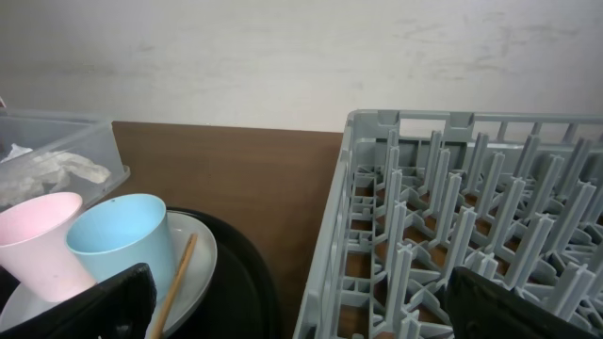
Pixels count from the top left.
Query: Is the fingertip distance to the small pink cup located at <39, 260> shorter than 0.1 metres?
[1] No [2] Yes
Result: [1] No
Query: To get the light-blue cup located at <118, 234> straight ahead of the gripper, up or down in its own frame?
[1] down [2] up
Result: [1] down
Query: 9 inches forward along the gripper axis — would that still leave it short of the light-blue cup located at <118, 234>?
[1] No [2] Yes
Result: [1] No
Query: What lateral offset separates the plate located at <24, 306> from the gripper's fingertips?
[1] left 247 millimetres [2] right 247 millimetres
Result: [1] left 247 millimetres
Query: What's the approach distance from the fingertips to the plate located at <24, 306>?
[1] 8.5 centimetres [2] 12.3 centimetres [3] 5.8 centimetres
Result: [2] 12.3 centimetres
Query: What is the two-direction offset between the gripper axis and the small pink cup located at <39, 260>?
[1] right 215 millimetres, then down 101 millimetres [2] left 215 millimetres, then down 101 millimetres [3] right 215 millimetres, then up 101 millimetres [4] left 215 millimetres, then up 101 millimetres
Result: [2] left 215 millimetres, then down 101 millimetres
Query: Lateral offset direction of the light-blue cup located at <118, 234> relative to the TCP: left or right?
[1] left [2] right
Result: [1] left
